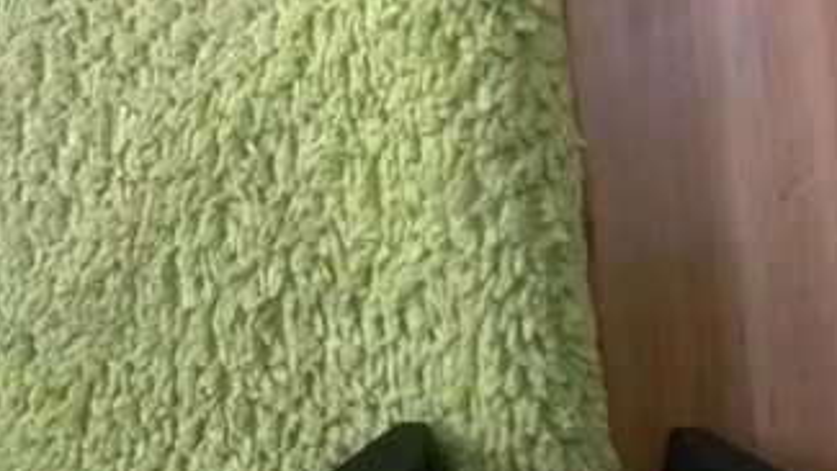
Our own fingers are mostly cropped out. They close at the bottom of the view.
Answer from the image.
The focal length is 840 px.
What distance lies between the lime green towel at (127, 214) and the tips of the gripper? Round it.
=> about 7 cm
